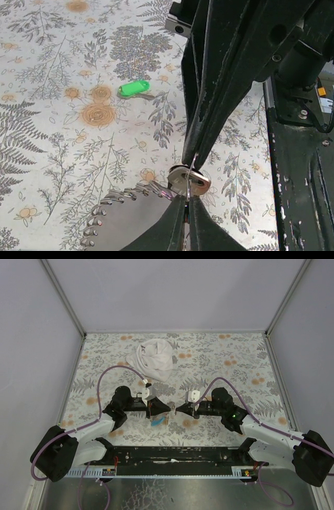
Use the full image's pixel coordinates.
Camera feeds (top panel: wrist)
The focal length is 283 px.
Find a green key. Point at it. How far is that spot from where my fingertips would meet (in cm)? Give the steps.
Where the fingertips would meet: pixel (185, 201), depth ≈ 14.9 cm
Green key: pixel (134, 87), depth ≈ 40.5 cm
Ahead = object depth − fingertip depth = 40.5 − 14.9 = 25.6 cm
Right of the fingertips ≈ -8.0 cm
Down from the fingertips ≈ -13.1 cm
Straight-line distance = √(ahead² + right² + down²) = √(25.6² + (-8.0)² + (-13.1)²) = 29.8 cm
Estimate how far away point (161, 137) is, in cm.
36.5
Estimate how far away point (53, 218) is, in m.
0.29
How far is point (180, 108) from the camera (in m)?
0.40
